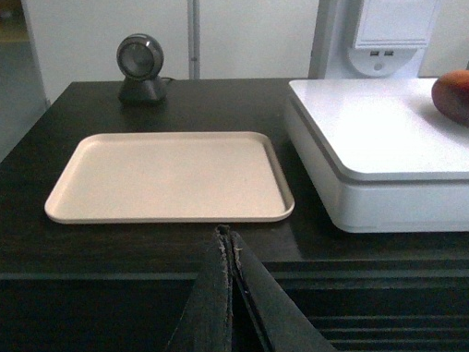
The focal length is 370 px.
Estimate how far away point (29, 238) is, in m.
0.419
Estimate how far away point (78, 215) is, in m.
0.447
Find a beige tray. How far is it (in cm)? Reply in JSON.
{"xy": [140, 176], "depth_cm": 52.5}
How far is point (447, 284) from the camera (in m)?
0.379
